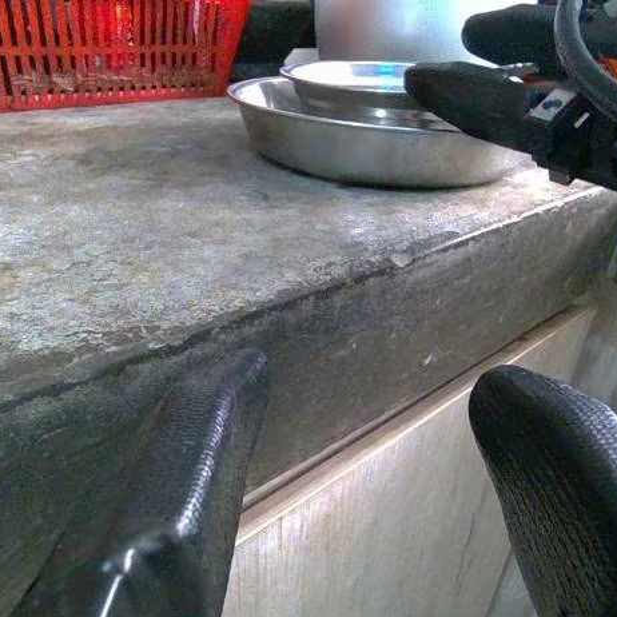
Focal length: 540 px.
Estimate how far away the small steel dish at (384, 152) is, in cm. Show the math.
Physical span ≈ 13.4 cm
Edge pixels: (239, 108), (482, 182)
Span in pixels = √((482 - 239)² + (182 - 108)²) = 254 px
Depth = focal length × physical span / span in pixels = 540 × 13.4 / 254 = 28.5 cm
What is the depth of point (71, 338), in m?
0.141
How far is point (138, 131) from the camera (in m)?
0.364
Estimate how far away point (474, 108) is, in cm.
22.7
